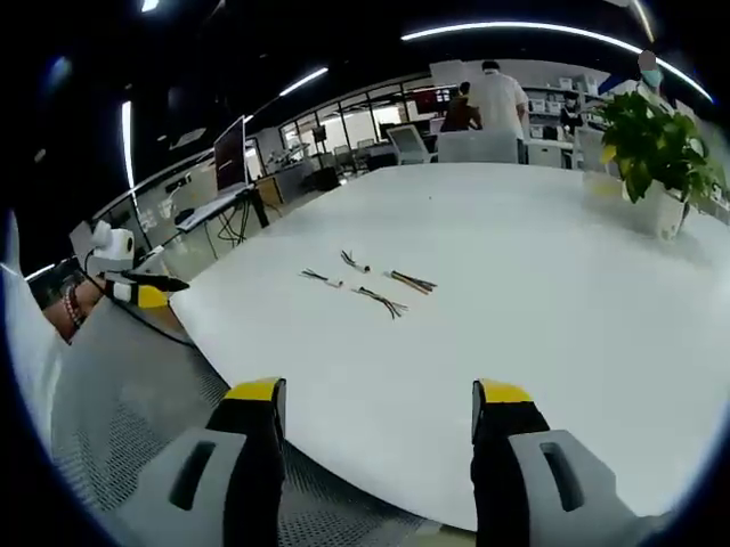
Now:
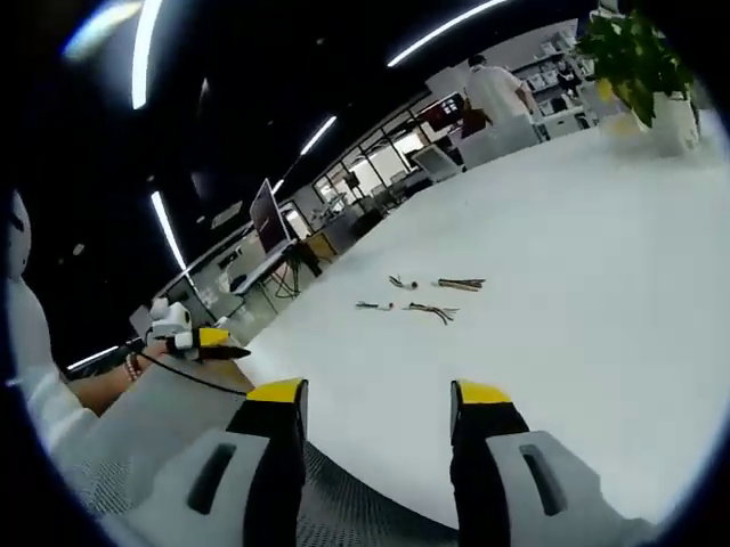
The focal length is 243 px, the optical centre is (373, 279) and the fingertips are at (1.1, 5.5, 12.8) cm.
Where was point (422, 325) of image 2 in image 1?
[369, 313]
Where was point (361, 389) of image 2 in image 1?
[303, 364]
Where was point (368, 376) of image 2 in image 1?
[311, 353]
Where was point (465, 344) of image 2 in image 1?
[412, 343]
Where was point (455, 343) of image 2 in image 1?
[402, 340]
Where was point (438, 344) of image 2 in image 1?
[384, 337]
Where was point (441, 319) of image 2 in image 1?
[390, 312]
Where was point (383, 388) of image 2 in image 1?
[327, 368]
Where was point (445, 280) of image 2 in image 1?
[398, 273]
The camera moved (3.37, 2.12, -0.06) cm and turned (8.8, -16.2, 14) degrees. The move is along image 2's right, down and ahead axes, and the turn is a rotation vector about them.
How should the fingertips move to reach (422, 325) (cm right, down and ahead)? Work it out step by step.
Same point in image 1: (369, 313)
Lens distortion: small
With the camera's turn undone = (369, 313) rotated by (-8.8, 16.2, -14) degrees = (454, 345)
Shift in x = 454 - 422 = 32 px
Pixels from centre = 454 - 373 = 81 px
Depth = (focal length * move right - pixels from centre * move ahead) / shift = (243 * 3.37 - 81 * (-0.06)) / 32 = (818.91 - (-4.86)) / 32 = 823.77 / 32 = 25.7 cm
Right of the camera: about 5.4 cm
Down from the camera: about 5.1 cm
Offset = (right, down, depth) - fingertips = (5.4, 5.1, 25.7) - (1.1, 5.5, 12.8) = (4.3, -0.4, 12.9) cm
Would closing now pinch that exact spot? no
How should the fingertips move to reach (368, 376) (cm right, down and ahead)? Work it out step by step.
Same point in image 1: (311, 353)
Lens distortion: too large to triangulate
Depth by eye: about 24.1 cm
Right of the camera: about -0.4 cm
Down from the camera: about 10.3 cm
Offset = (right, down, depth) - fingertips = (-0.4, 10.3, 24.1) - (1.1, 5.5, 12.8) = (-1.5, 4.8, 11.3) cm
Would closing now pinch that exact spot? no
